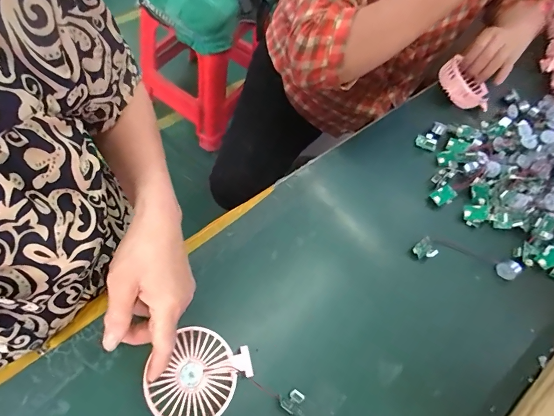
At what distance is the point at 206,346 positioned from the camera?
1.134 feet

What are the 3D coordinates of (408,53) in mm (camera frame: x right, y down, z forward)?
(256, -307, 692)

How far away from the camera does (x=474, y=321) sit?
1.458 ft

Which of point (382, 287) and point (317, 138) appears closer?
point (382, 287)

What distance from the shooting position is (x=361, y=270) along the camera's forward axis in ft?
1.58

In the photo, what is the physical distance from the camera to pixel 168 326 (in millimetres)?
289

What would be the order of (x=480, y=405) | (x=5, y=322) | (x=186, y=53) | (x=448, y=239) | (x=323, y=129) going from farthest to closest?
1. (x=186, y=53)
2. (x=323, y=129)
3. (x=448, y=239)
4. (x=480, y=405)
5. (x=5, y=322)

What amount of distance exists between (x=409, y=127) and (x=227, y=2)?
63.4cm

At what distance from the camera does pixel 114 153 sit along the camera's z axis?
324 mm

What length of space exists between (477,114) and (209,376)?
574 millimetres

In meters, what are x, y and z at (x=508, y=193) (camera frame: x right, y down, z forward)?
(0.326, -0.021, 0.510)

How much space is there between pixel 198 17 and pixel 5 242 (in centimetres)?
88.2

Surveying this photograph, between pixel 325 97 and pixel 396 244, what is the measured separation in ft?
1.33

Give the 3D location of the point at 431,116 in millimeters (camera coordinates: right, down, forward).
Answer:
(252, -151, 582)

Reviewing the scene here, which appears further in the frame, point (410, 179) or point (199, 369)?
point (410, 179)

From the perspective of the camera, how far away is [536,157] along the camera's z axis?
0.54 metres

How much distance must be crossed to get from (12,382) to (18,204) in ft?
0.77

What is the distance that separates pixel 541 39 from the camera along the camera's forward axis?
696 millimetres

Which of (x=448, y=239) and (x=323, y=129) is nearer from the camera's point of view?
(x=448, y=239)

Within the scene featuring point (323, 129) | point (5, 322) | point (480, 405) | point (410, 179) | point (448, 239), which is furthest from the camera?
point (323, 129)

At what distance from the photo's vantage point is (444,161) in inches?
21.07

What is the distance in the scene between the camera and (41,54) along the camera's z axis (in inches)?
7.42

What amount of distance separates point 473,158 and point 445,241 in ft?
0.48
